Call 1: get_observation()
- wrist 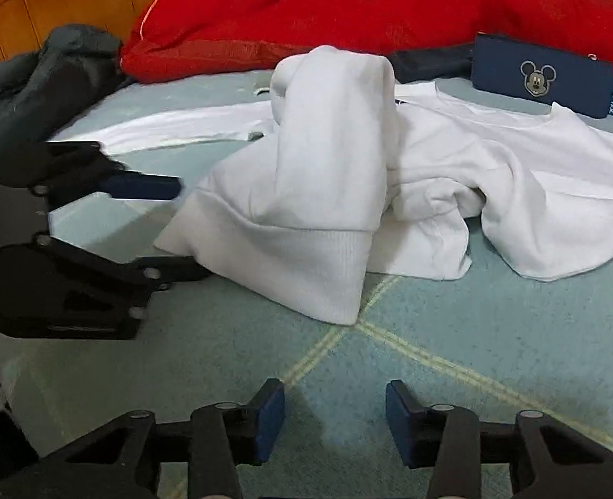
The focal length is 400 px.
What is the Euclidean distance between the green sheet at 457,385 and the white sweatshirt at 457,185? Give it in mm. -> 101 mm
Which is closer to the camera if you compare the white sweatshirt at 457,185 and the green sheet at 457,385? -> the green sheet
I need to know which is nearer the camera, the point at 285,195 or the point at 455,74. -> the point at 285,195
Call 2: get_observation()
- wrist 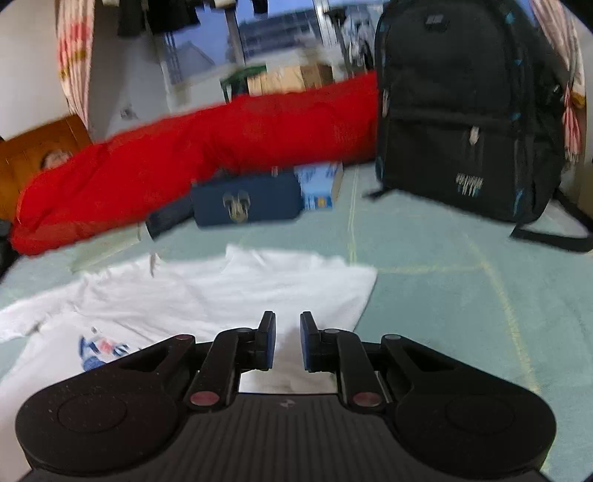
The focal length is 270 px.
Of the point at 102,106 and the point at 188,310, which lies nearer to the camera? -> the point at 188,310
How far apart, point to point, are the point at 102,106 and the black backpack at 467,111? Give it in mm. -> 2190 mm
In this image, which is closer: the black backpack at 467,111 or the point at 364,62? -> the black backpack at 467,111
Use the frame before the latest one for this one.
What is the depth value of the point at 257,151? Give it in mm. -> 221 mm
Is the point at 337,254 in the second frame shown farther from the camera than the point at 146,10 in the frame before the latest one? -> no
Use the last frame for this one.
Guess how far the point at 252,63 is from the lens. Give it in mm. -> 1951 mm
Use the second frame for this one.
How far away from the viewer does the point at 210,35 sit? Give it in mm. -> 1853 mm
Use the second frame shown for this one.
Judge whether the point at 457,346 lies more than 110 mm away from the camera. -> yes
